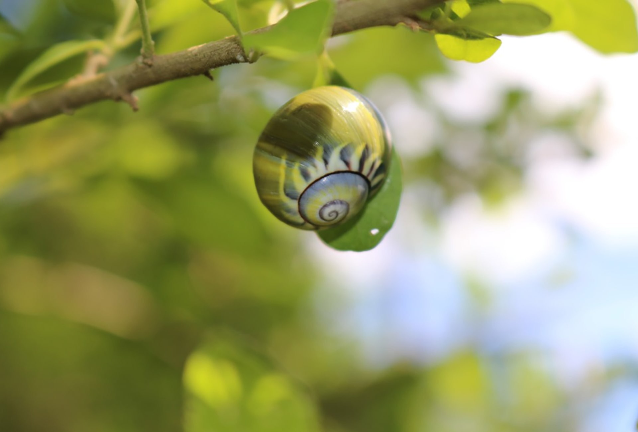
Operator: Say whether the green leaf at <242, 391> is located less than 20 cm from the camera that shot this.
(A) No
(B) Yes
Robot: B
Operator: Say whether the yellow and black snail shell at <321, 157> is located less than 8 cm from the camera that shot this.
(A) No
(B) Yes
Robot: A
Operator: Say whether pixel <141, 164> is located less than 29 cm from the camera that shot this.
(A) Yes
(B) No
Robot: A
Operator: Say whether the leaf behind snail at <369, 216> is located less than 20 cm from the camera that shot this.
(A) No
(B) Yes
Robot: B
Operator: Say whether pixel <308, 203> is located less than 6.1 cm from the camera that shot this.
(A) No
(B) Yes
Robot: A
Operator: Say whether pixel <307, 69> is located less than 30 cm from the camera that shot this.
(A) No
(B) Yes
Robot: B
